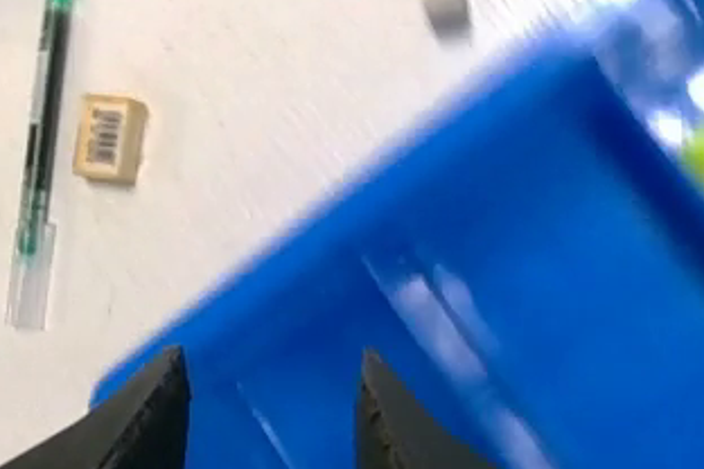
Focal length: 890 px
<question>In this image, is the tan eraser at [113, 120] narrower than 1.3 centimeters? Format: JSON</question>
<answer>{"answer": false}</answer>
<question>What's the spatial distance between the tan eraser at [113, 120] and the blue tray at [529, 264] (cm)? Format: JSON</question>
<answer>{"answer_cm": 16}</answer>
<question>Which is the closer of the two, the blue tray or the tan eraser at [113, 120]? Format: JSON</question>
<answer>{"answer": "blue tray"}</answer>
